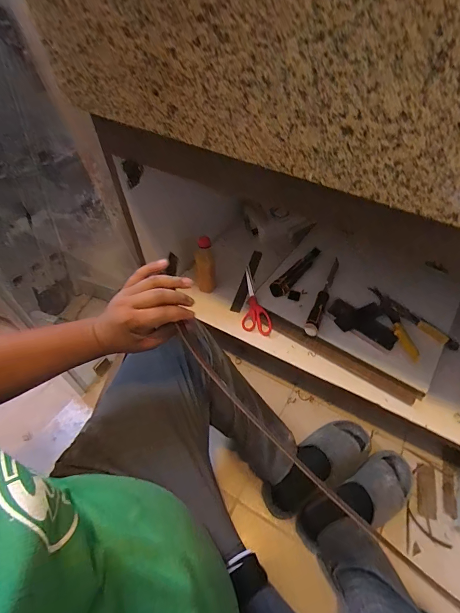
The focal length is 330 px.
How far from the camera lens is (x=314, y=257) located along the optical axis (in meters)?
0.97

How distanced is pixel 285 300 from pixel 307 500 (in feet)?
1.54

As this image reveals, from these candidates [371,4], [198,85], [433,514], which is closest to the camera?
[371,4]

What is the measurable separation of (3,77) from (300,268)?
0.90 m

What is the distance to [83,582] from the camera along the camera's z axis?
23.2 cm

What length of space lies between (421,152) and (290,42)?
0.550 ft

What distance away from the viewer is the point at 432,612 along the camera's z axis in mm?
638

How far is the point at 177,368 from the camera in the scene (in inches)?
23.49

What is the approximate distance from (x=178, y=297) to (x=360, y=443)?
615mm

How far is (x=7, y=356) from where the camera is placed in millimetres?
438

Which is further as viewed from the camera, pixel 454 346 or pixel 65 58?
pixel 454 346

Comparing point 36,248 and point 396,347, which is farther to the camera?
point 36,248

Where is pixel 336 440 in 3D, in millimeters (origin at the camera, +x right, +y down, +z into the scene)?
(250, 314, 758)

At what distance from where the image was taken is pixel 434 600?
65.4cm

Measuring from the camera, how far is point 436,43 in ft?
0.85

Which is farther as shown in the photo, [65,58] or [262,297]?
[262,297]

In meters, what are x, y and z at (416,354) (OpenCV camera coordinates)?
(0.425, 0.110, 0.724)

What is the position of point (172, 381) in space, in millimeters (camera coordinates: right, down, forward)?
(-97, 131, 589)

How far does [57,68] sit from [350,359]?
31.33 inches

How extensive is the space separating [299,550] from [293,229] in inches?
33.99

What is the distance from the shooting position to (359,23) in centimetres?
28.0

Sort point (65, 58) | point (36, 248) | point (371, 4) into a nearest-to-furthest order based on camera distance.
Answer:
1. point (371, 4)
2. point (65, 58)
3. point (36, 248)

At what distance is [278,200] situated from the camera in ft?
3.38
